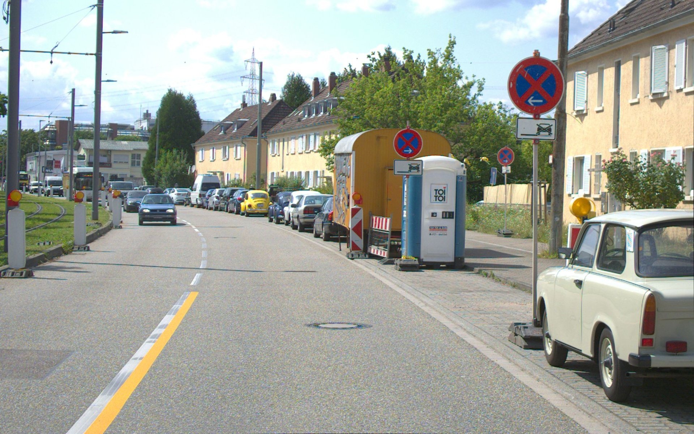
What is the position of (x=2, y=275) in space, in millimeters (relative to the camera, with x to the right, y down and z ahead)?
(-5829, 1053, 21082)

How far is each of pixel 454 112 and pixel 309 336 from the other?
64643 mm

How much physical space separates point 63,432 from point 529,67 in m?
6.62

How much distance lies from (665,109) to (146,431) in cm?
3021

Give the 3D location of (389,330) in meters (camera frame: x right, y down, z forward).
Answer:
(0.52, 1.34, 14.28)

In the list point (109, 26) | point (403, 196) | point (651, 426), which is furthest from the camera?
point (109, 26)

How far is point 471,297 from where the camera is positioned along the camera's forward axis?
19.1 m

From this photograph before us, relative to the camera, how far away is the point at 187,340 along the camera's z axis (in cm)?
1302

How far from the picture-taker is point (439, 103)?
233 feet

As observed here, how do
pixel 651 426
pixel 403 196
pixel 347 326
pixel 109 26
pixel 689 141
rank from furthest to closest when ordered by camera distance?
1. pixel 109 26
2. pixel 689 141
3. pixel 403 196
4. pixel 347 326
5. pixel 651 426

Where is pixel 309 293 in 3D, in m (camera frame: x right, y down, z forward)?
(-0.54, 1.25, 19.23)

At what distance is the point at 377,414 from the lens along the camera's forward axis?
8.75m

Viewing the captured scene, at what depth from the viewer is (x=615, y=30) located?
43.6m

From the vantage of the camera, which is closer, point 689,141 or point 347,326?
point 347,326

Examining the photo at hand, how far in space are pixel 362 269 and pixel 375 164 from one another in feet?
16.6

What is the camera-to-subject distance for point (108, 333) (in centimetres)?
1354

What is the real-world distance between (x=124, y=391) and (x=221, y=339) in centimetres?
351

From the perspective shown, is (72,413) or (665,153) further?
(665,153)

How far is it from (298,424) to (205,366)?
2.90 meters

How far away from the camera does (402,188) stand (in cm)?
2495

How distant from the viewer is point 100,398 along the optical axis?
9.41m

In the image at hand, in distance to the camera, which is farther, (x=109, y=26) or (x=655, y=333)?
(x=109, y=26)

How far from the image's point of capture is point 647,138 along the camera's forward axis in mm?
37354
